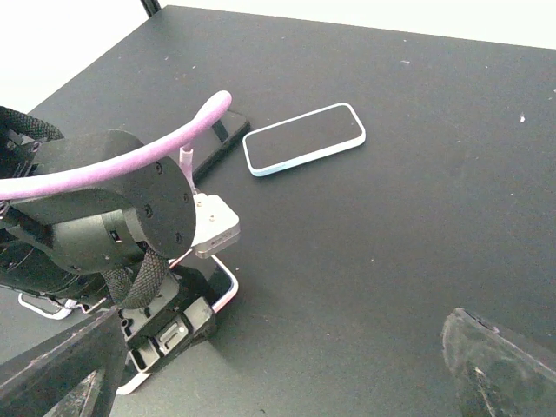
Prompt: Compute the norm of the vector from the spot at pixel (x=296, y=142) to the bench seen at (x=452, y=174). Tell me briefly.
Response: approx 184 mm

Prompt: So how far away from us is the blue-rimmed phone seen at (x=304, y=139) in this picture? Answer in a sentence.
Response: I'd say 433 mm.

Prompt: Tell me the distance from the camera to the spot at pixel (x=539, y=269). Answer in a sentence.
Response: It's roughly 293 mm from the lens.

Prompt: What's the depth to the bench seen at (x=452, y=174)? Answer in a sentence.
Response: I'd say 368 mm.

